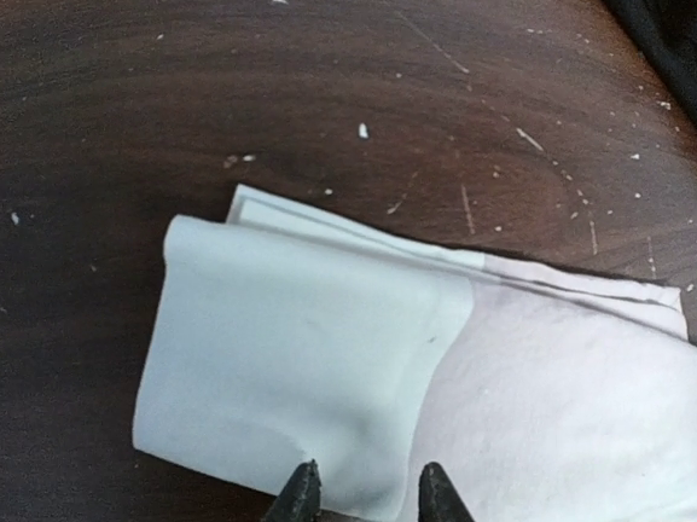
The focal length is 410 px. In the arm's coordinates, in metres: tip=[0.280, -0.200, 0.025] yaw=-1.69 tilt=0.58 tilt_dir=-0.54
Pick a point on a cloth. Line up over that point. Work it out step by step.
Cloth: at (343, 344)
Spot straight below the gripper: (359, 466)
Gap right in the image ≈ -0.005 m
Gap up in the image ≈ 0.035 m
Image right, in the arm's axes = (cos(yaw), sin(yaw)) = (cos(-1.69), sin(-1.69)) = (-0.119, -0.993)
Image up, in the arm's axes = (-sin(yaw), cos(yaw)) = (0.993, -0.119)
Move = gap right * image right + gap up * image up = -0.005 * (-0.119, -0.993) + 0.035 * (0.993, -0.119) = (0.035, 0.001) m
Target = tip + move = (0.280, -0.200) + (0.035, 0.001) = (0.315, -0.199) m
Length of the move = sqrt(0.035^2 + 0.001^2) = 0.035 m
Lined up to begin with (within 0.02 m)? 0.035 >= 0.02, so no
